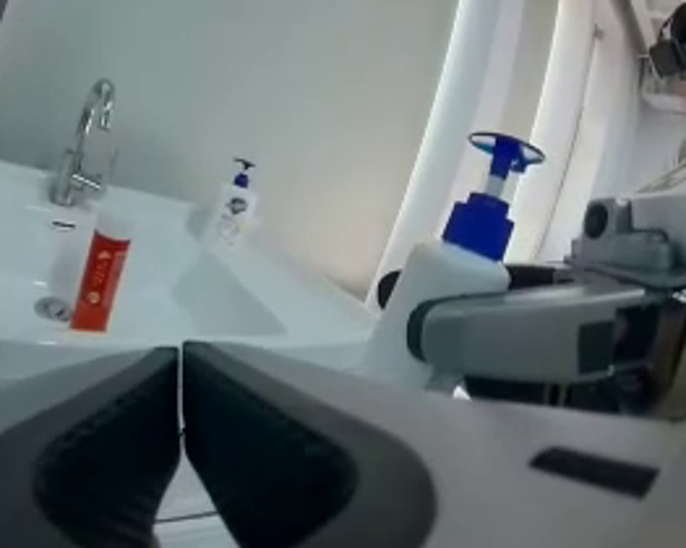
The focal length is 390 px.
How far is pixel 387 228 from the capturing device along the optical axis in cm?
166.4

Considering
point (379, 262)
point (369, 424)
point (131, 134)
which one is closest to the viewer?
point (369, 424)

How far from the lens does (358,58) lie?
1.19m

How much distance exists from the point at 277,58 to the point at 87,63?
534 millimetres

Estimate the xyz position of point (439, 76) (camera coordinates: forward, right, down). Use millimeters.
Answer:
(1523, 429, -750)

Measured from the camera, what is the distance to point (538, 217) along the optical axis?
2.37 m

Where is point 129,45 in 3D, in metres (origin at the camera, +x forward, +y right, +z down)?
(0.691, -0.459, -0.509)

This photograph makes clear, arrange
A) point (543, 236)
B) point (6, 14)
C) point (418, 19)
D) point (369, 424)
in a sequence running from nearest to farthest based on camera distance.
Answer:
point (369, 424) → point (6, 14) → point (418, 19) → point (543, 236)

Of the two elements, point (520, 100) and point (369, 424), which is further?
point (520, 100)

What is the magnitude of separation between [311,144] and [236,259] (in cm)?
56.3

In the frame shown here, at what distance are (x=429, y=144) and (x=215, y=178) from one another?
94.8 cm

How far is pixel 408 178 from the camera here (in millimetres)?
1625

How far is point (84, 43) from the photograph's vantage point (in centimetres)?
61.9

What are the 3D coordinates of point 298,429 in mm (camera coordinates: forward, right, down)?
(80, -7, 30)

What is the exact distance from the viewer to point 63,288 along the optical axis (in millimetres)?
586

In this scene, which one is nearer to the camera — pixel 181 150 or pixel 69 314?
pixel 69 314

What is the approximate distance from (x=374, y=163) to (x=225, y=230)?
2.637ft

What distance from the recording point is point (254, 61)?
0.94 m

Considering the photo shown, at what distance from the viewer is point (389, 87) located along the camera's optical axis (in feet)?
4.41

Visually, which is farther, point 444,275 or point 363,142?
point 363,142

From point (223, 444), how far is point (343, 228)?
1.39 metres

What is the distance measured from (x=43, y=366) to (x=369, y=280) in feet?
4.87

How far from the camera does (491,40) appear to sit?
1.43 m
